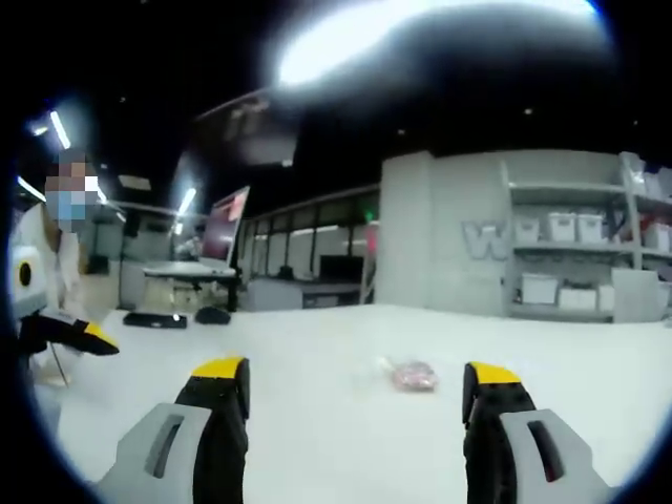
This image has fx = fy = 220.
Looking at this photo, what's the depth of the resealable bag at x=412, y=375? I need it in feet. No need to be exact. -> 1 ft
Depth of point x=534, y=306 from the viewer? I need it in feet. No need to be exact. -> 5 ft
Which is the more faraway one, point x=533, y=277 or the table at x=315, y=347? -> point x=533, y=277
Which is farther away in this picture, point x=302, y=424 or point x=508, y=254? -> point x=508, y=254
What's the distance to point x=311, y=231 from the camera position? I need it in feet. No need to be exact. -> 15 ft
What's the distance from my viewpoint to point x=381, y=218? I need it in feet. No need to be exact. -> 10 ft
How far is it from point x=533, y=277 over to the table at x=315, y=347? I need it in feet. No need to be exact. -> 7 ft
